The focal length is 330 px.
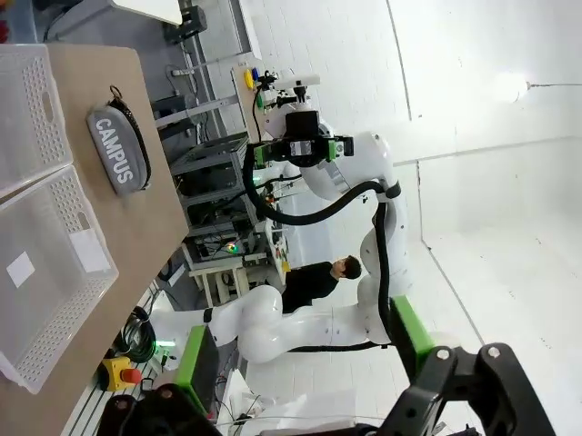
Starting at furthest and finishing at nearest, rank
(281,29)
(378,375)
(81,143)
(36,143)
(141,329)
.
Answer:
1. (281,29)
2. (378,375)
3. (141,329)
4. (81,143)
5. (36,143)

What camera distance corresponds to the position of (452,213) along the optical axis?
10.997 ft

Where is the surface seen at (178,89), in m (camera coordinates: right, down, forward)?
(-0.973, -1.249, 2.754)

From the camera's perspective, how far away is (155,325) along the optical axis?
0.85m

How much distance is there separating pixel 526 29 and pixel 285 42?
8.772 ft

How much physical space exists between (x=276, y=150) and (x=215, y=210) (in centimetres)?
219.4

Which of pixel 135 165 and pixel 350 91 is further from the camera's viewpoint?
pixel 350 91

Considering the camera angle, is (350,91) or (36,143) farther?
(350,91)

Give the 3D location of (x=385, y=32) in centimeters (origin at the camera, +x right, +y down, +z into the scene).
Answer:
(98.9, -189.8, 275.6)

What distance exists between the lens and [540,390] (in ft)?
4.51

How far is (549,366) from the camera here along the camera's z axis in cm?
148.5

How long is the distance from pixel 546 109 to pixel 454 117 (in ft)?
3.99

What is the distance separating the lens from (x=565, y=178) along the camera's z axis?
2.90 meters

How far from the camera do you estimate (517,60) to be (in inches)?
100.40

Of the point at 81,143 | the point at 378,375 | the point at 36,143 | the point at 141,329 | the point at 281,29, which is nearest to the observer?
the point at 36,143

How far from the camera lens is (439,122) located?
118.61 inches

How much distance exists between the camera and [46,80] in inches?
15.23

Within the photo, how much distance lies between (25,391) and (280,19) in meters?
3.43

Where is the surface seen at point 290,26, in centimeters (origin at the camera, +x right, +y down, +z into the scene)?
(6.0, -197.4, 287.4)

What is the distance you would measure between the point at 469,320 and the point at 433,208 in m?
1.51

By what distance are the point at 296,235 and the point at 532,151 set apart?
2.83 m

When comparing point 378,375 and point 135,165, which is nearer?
point 135,165

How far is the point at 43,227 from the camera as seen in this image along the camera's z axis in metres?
0.47
